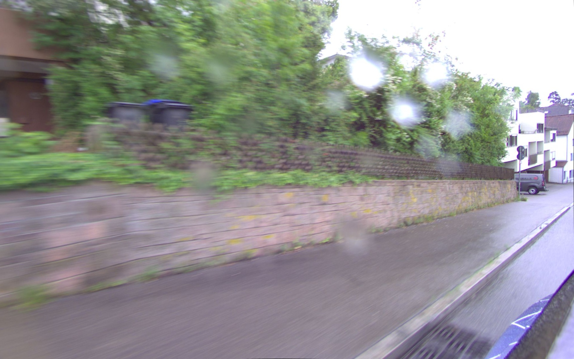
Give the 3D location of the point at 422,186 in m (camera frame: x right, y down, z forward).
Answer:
(4.03, 0.28, 8.57)

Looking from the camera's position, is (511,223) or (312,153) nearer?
(312,153)

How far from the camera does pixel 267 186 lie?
4.77 meters

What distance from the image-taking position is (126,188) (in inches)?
135

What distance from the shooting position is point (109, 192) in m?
3.32

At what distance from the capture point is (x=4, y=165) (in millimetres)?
2754

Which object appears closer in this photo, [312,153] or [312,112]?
[312,153]

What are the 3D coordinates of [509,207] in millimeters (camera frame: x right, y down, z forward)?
(9757, 1301, 12806)

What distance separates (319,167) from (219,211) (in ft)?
7.45

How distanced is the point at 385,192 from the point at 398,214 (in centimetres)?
79

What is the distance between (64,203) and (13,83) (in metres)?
7.06

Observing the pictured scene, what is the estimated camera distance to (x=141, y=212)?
3.52m

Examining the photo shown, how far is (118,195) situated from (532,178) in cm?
3357

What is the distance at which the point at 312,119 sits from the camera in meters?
6.28

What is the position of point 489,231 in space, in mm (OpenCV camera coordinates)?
(5094, 1318, 7312)

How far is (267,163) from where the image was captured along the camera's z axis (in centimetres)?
486

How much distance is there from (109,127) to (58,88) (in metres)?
3.85

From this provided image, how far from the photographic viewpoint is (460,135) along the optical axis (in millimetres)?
12732

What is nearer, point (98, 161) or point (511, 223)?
point (98, 161)

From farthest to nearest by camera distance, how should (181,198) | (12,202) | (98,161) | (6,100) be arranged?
(6,100)
(181,198)
(98,161)
(12,202)

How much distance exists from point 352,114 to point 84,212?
236 inches

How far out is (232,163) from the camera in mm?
4429

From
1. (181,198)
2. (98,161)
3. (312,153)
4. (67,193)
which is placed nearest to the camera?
(67,193)
